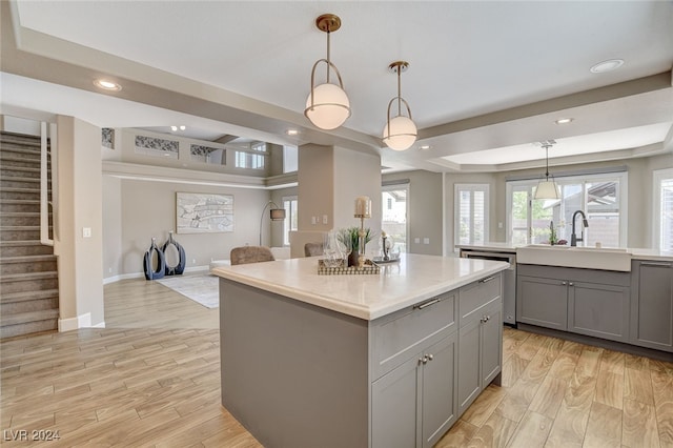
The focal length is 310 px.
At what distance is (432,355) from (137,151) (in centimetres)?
796

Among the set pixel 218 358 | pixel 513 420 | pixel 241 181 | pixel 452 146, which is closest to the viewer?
pixel 513 420

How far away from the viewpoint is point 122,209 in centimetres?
725

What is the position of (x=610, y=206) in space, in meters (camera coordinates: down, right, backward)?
(-0.31, 4.91, -5.63)

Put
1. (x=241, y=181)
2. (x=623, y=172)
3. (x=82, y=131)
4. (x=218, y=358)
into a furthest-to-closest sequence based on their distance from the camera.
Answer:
(x=241, y=181) → (x=623, y=172) → (x=82, y=131) → (x=218, y=358)

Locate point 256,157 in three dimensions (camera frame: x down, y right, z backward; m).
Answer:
(-2.06, -2.48, -9.70)

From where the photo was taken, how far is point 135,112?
3.47 meters

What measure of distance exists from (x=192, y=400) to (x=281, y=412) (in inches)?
39.2

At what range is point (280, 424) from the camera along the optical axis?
170cm

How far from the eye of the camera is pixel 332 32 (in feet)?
6.81

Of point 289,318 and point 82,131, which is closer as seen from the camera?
point 289,318

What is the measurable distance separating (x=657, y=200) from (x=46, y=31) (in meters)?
7.71

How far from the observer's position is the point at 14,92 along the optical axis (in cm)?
294

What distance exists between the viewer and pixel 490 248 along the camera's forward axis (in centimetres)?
380

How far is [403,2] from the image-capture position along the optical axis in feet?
5.92

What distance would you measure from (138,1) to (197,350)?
290 cm

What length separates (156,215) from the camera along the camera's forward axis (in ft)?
25.5

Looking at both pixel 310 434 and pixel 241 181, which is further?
pixel 241 181

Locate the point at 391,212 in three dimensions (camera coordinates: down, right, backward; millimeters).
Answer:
(-271, 1355, -7715)

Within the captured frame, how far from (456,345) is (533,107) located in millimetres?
2706

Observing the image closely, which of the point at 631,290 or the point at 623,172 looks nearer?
the point at 631,290

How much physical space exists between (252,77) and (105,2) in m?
1.10

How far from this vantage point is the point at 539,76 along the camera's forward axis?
105 inches
